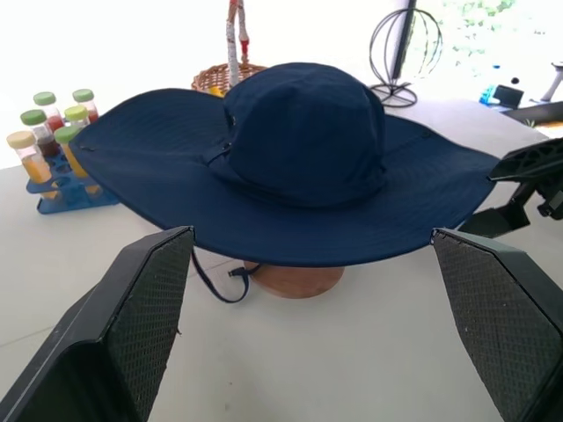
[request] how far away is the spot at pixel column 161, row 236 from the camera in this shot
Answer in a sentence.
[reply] The depth is 89 mm.
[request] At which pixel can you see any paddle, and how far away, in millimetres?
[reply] I don't see any paddle in this image.
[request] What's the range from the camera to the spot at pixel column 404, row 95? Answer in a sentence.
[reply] The depth is 850 mm.
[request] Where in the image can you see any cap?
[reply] column 300, row 141
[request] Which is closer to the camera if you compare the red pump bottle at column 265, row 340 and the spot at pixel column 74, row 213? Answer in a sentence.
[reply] I don't see any red pump bottle in this image.
